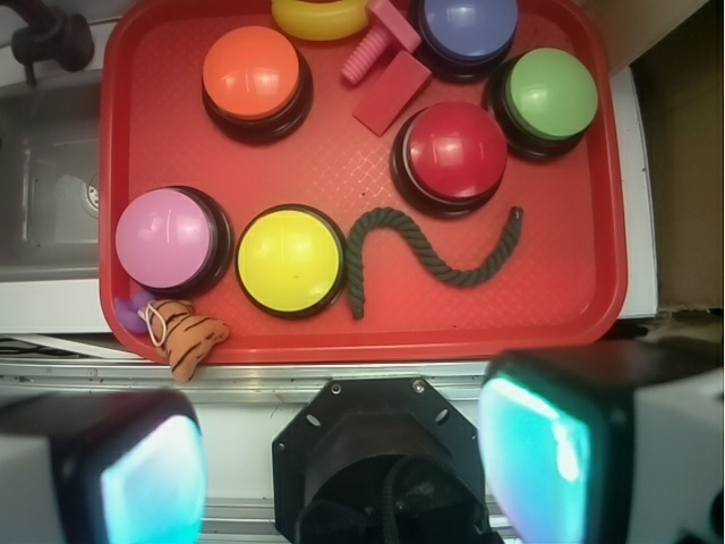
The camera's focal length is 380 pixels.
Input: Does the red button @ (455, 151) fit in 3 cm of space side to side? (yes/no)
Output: no
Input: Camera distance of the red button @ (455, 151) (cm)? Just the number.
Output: 26.1
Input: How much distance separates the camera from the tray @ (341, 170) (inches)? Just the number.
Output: 11.7
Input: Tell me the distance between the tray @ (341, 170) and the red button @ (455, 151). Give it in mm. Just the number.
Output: 88
